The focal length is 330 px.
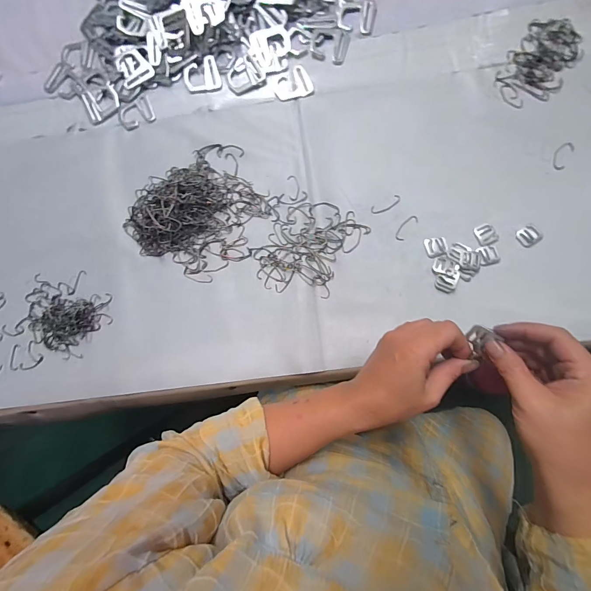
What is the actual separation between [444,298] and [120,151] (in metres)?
0.487

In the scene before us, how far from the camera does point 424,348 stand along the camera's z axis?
278 mm

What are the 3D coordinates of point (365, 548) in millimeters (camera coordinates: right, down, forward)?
(46, 167, 219)

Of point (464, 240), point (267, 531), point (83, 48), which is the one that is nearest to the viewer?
point (267, 531)

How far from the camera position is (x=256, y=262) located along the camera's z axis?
43.5 cm

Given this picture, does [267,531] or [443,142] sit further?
[443,142]

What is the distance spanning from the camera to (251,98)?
0.469 meters

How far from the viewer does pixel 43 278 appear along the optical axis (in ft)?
1.510

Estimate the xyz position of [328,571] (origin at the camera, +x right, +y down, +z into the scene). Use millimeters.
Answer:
(20, 169, 203)

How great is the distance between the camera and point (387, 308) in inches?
16.16

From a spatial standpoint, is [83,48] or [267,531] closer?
[267,531]

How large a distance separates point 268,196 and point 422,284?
230 mm

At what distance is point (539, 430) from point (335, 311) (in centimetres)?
22.9

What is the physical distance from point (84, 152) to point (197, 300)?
28.0 cm

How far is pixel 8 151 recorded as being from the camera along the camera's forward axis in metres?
0.483

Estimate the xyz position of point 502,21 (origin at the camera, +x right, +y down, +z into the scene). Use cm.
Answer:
(27.5, -36.6, 44.2)

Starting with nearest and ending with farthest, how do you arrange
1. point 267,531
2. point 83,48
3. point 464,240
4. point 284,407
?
point 267,531 < point 284,407 < point 464,240 < point 83,48

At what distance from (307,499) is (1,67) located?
0.732 meters

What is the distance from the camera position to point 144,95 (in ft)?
1.581

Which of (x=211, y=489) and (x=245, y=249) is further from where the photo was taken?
(x=245, y=249)

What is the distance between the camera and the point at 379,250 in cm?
42.2

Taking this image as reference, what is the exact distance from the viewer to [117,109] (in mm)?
483

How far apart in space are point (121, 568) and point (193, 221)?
0.362 metres
